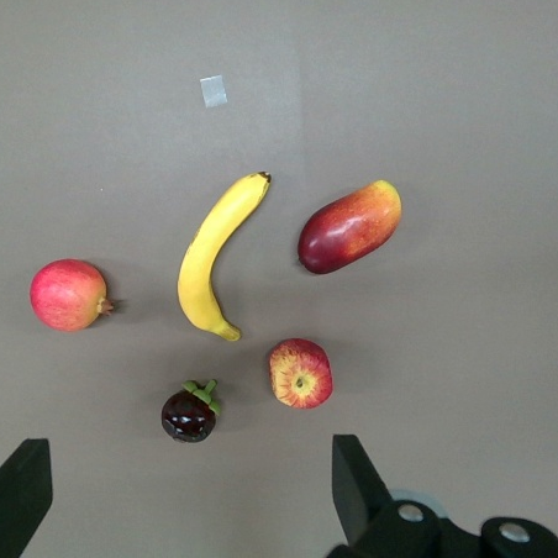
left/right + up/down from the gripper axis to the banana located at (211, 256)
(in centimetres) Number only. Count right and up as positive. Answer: -0.4, 4.3
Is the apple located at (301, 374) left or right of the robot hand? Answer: right
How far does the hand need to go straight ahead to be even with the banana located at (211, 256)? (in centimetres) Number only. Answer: 35.0
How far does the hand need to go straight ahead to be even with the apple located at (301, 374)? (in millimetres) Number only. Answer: 325
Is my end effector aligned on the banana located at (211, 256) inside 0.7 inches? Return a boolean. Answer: false
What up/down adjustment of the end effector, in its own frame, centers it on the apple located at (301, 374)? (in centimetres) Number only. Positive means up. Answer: -7.8
